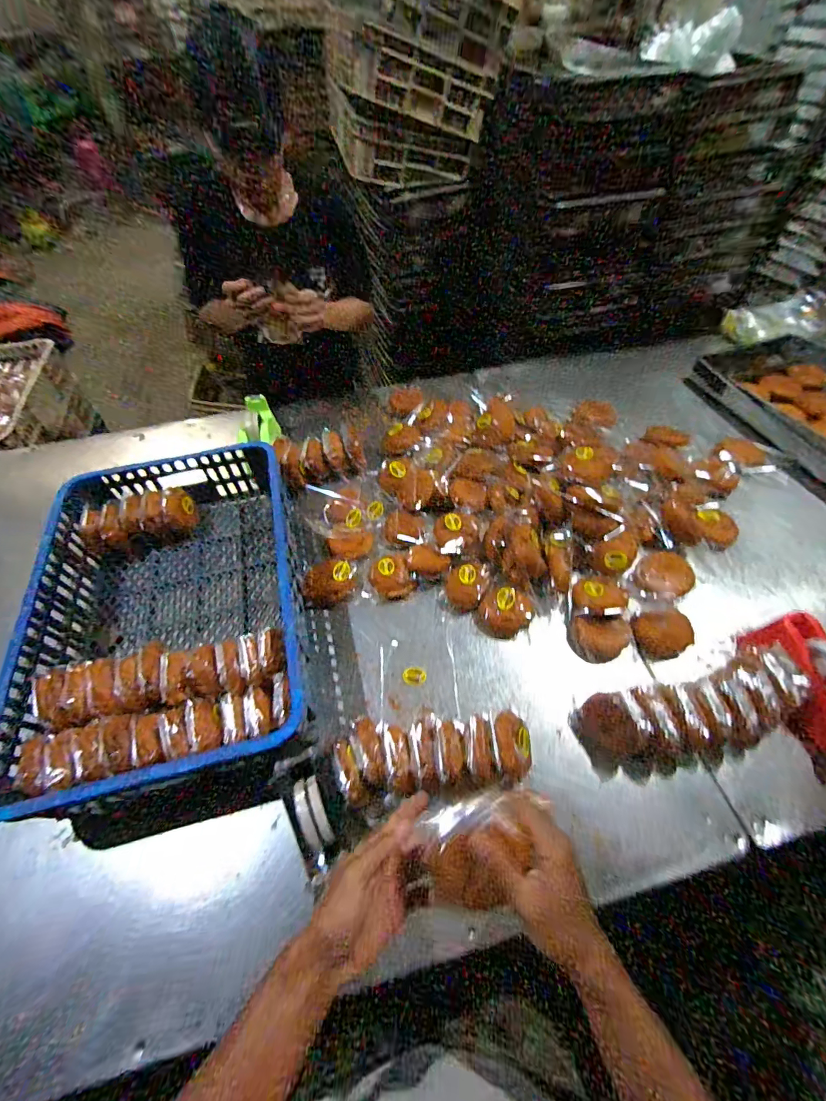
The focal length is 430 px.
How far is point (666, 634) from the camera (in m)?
0.75
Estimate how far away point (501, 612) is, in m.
0.77
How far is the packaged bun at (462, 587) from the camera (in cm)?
82.2
